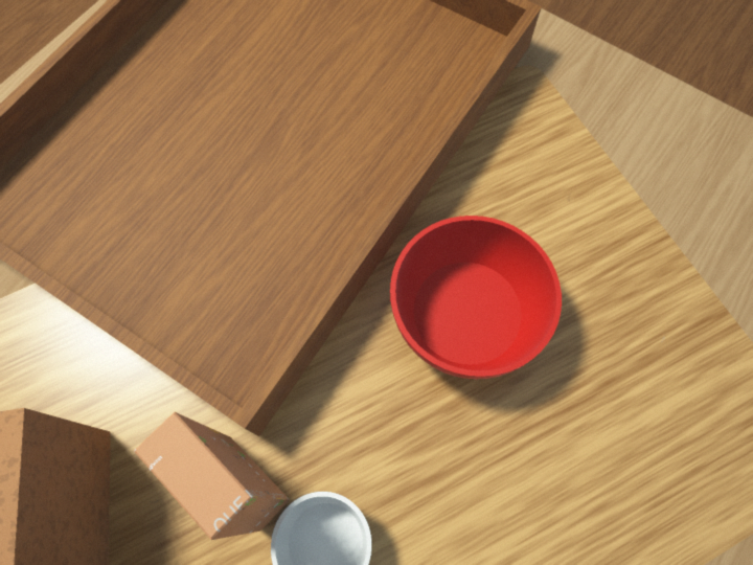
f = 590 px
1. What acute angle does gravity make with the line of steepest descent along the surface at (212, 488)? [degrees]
90°.
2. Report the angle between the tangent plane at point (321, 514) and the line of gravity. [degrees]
90°.
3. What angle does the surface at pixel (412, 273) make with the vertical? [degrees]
24°.
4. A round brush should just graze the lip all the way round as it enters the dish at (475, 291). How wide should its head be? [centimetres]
8.9 centimeters.
